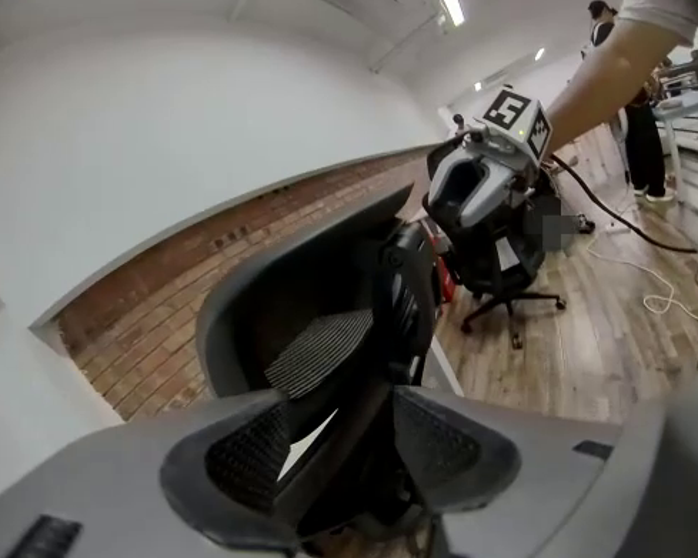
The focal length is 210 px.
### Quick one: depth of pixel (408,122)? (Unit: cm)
275.0 centimetres

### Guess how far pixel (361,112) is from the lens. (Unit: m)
1.888 metres

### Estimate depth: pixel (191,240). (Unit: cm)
79.8 centimetres

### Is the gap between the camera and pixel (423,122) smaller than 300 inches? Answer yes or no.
Yes

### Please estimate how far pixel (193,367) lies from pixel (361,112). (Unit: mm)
2504 millimetres

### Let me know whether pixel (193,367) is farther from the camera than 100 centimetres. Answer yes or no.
No

